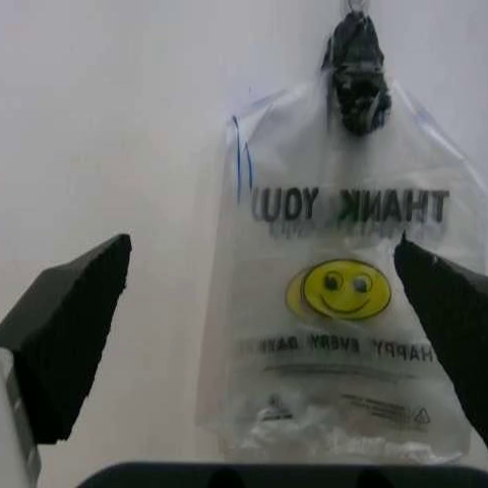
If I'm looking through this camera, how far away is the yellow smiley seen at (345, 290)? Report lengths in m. Roughly 0.427 meters.
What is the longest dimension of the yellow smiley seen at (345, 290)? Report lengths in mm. Roughly 133 millimeters.
